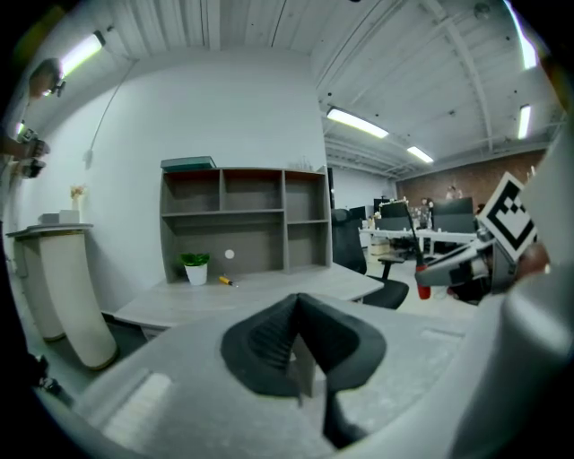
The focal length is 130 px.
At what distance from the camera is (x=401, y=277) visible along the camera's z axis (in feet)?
5.844

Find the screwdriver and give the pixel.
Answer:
(422, 290)

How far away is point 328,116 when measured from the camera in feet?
4.868

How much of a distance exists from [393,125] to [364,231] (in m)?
2.298

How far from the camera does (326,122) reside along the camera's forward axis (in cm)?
202.0

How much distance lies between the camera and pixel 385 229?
7.628 feet

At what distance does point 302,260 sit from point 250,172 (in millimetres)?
596

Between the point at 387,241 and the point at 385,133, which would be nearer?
the point at 385,133

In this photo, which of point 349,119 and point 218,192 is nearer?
point 218,192

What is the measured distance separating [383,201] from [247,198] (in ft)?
14.325

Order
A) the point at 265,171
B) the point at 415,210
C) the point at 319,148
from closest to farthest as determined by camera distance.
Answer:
the point at 265,171
the point at 319,148
the point at 415,210

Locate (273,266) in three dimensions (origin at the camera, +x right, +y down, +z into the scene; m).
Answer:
(-0.106, 0.234, 0.780)

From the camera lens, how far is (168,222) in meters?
0.554

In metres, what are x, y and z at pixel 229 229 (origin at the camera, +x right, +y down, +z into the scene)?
(-0.347, 0.009, 0.709)

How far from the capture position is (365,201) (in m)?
4.007

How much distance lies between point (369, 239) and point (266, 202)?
9.134ft

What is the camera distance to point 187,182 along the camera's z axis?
0.631 metres

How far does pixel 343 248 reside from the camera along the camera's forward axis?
1.202 m
